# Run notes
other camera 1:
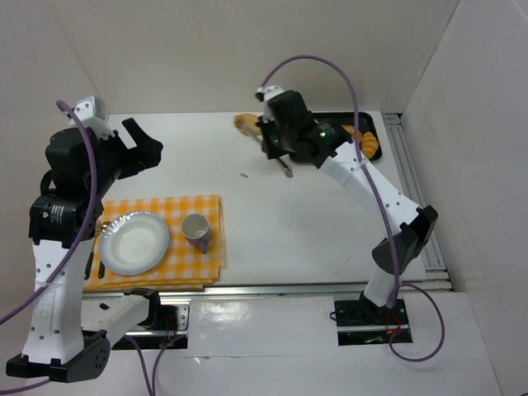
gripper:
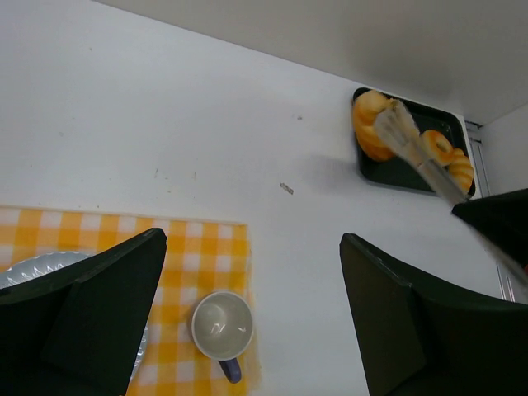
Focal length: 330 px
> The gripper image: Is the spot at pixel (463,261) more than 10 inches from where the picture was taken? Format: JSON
{"answer": true}
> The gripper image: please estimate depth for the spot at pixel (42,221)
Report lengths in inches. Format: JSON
{"answer_in": 17.5}
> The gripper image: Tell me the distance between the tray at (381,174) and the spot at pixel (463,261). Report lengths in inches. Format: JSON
{"answer_in": 11.0}
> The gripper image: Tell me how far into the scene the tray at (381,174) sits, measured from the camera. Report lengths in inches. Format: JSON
{"answer_in": 28.4}
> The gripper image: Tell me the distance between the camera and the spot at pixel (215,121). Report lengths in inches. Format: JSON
{"answer_in": 24.1}
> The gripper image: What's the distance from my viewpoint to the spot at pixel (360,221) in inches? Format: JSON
{"answer_in": 26.1}
